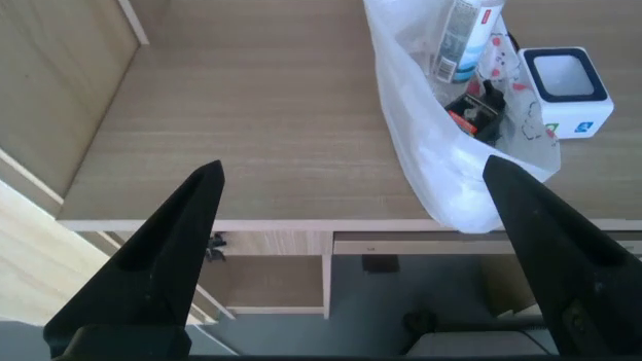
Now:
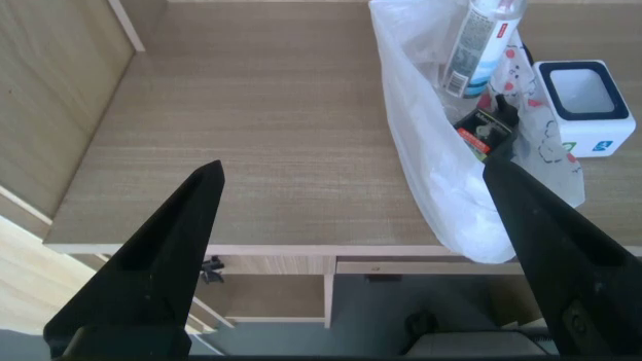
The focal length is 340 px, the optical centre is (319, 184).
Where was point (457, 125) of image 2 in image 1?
[446, 108]
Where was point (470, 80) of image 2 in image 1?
[458, 66]
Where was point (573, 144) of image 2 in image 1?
[556, 125]
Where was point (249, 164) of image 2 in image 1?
[250, 146]
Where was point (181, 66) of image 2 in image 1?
[184, 57]
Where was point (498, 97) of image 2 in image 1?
[485, 82]
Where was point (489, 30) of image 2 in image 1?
[473, 16]
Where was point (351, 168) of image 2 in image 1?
[346, 150]
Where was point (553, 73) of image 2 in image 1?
[536, 59]
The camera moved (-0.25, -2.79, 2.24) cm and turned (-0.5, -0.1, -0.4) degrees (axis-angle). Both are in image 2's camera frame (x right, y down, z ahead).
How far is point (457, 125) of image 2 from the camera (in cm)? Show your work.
In image 1: (446, 108)
Lens distortion: small
Without the rotation = (446, 108) rotated by (0.5, 0.1, 0.4) degrees = (447, 106)
Parallax in y = 106 − 125 = -19 px
Pixels from centre = 106 − 184 = -78 px
Depth = (focal length × move down − pixels from centre × move ahead) / parallax = (340 × (-2.79) − (-78) × 2.24) / (-19) = (-948.6 − (-174.72)) / (-19) = -773.88 / (-19) = 40.7 cm
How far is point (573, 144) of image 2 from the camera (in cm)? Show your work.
In image 1: (556, 125)
Lens distortion: small
Without the rotation = (556, 125) rotated by (0.5, 0.1, 0.4) degrees = (558, 124)
Parallax in y = 124 − 144 = -20 px
Pixels from centre = 124 − 184 = -60 px
Depth = (focal length × move down − pixels from centre × move ahead) / parallax = (340 × (-2.79) − (-60) × 2.24) / (-20) = (-948.6 − (-134.4)) / (-20) = -814.2 / (-20) = 40.7 cm
